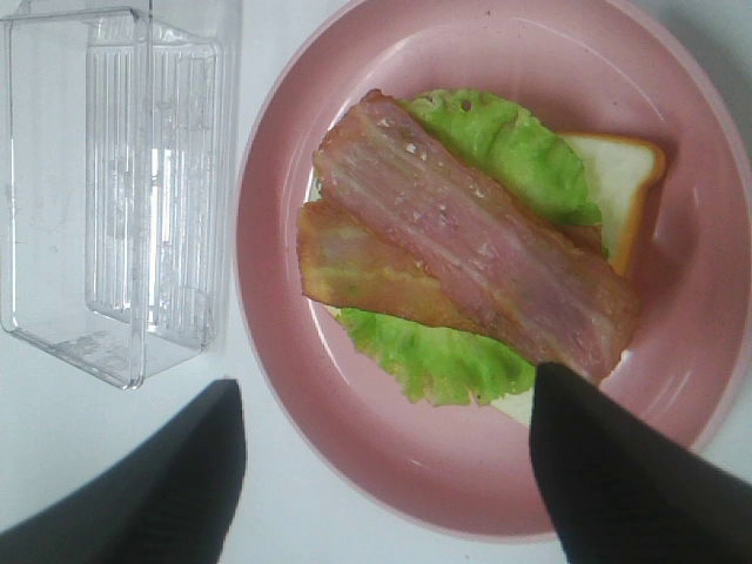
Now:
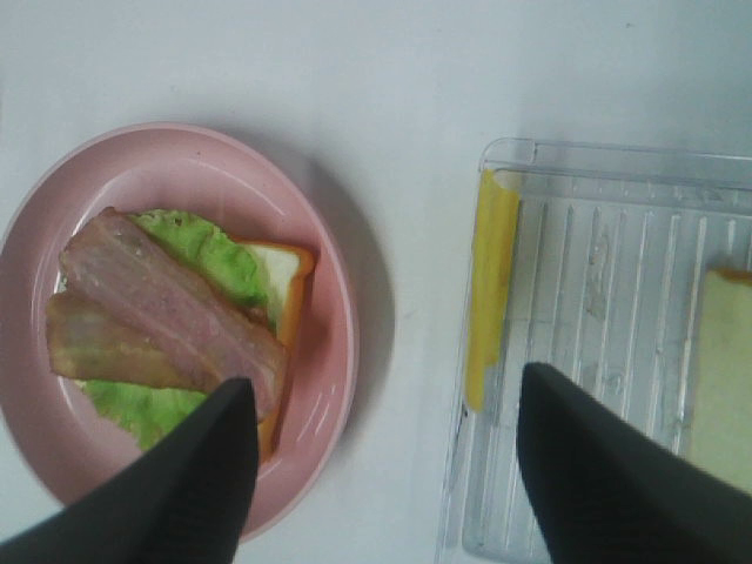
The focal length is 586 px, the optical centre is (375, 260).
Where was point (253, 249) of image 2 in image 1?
[576, 143]
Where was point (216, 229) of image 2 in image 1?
[524, 113]
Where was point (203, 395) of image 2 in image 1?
[495, 342]
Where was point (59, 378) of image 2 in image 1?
[310, 302]
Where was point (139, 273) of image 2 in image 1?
[411, 176]
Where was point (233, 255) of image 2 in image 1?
[546, 151]
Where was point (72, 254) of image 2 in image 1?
[327, 153]
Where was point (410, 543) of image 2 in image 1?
out of view
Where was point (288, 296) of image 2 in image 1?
[631, 212]
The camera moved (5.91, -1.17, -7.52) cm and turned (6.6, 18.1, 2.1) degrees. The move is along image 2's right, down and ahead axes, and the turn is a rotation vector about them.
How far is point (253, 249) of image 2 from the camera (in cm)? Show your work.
Match in image 1: (576, 143)
Lens distortion: small
Corrected for the turn = (576, 143) rotated by (-6.6, -18.1, -2.1) degrees = (379, 213)
Disparity in x = 379 - 253 = 126 px
Pixels from centre = 379 - 375 = 4 px
Depth = (focal length × move right - pixels from centre × move ahead) / disparity = (586 × 5.91 - 4 × (-7.52)) / 126 = (3463.26 - (-30.08)) / 126 = 3493.34 / 126 = 27.7 cm
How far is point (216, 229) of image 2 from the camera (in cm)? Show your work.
Match in image 1: (524, 113)
Lens distortion: small
Corrected for the turn = (524, 113) rotated by (-6.6, -18.1, -2.1) degrees = (330, 185)
Disparity in x = 330 - 216 = 114 px
Pixels from centre = 330 - 375 = -45 px
Depth = (focal length × move right - pixels from centre × move ahead) / disparity = (586 × 5.91 - (-45) × (-7.52)) / 114 = (3463.26 - 338.4) / 114 = 3124.86 / 114 = 27.4 cm
